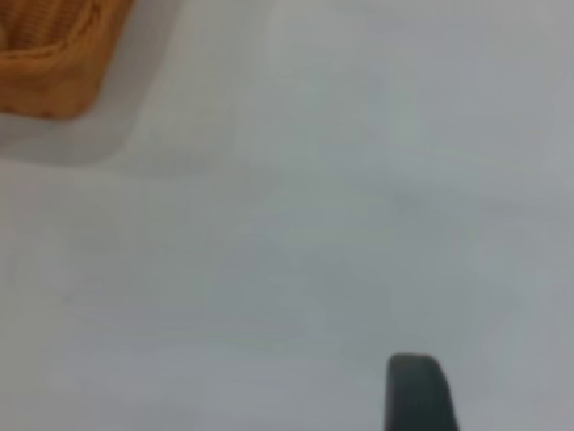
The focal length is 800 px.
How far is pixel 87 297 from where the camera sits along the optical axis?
45.2cm

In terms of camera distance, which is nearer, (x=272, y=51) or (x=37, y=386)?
(x=37, y=386)

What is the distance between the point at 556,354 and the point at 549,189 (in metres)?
0.11

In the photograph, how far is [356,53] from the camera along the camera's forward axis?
1.817 feet

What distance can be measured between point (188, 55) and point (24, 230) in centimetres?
16.5

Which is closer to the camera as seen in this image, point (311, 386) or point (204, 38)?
point (311, 386)

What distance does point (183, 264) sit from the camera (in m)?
0.47

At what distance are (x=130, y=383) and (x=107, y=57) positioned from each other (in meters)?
0.21

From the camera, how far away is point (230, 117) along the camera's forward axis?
1.708 ft

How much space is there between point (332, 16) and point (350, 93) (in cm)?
7.0

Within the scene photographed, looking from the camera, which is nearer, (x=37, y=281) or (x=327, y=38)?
(x=37, y=281)

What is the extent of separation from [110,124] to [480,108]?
24.3 centimetres

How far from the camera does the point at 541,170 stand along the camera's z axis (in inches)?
20.10

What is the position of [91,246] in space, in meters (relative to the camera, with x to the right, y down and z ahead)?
(-0.115, 0.018, 0.468)

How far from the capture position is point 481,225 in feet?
1.60

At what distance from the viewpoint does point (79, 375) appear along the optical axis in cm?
42.9

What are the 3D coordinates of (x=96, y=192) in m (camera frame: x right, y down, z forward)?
(-0.116, -0.014, 0.487)

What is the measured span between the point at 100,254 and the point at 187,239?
0.05m

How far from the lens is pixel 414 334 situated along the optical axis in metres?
0.45

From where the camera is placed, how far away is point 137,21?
558mm

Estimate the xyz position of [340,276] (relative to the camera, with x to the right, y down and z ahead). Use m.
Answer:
(0.031, 0.036, 0.466)
